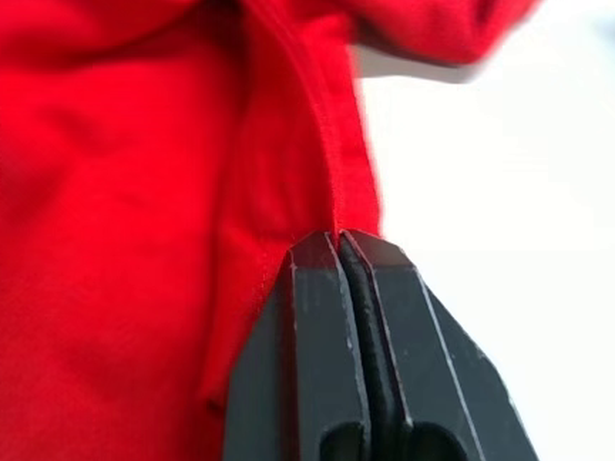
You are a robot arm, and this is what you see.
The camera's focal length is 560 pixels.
Tell me how far into the scene the point at x=274, y=32 sits, measured from the camera. Use a full sentence.
Answer: The range from the camera to the point at x=274, y=32 is 12.6 cm.
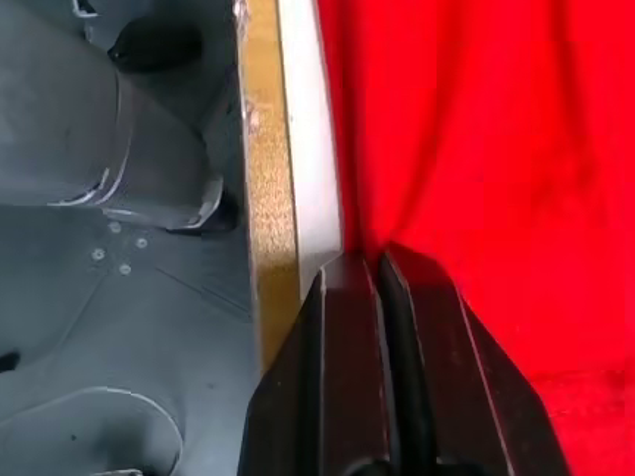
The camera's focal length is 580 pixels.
Tell me how far into the scene the point at x=110, y=275 sits, measured from the camera. Use a full sentence.
Answer: The range from the camera to the point at x=110, y=275 is 83.4 cm.
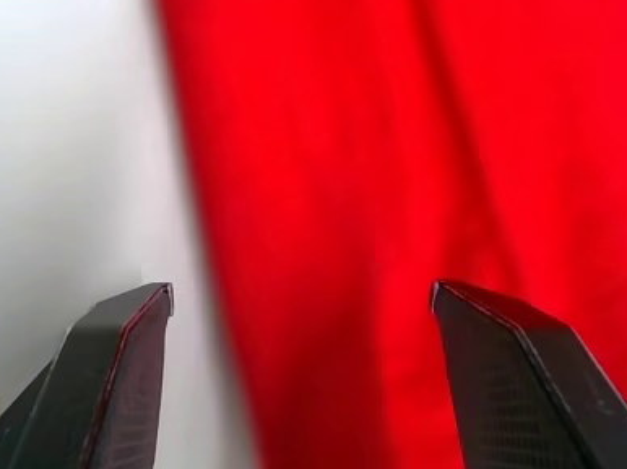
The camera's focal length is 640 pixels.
Tell me how far into the scene the point at x=116, y=68 sits, measured from the camera. Use a full sentence.
Answer: The range from the camera to the point at x=116, y=68 is 11.0 cm.
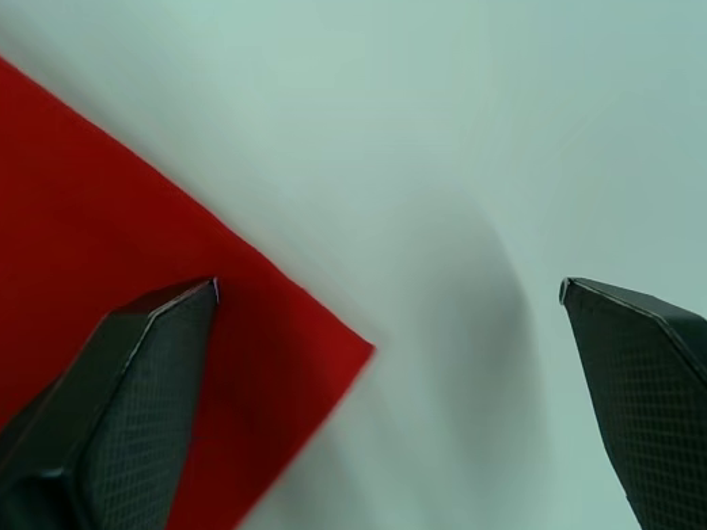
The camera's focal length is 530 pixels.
Tell me how far into the scene the point at x=536, y=237 sits, measured from the camera. Use a full sentence.
Answer: The range from the camera to the point at x=536, y=237 is 11.3 cm.
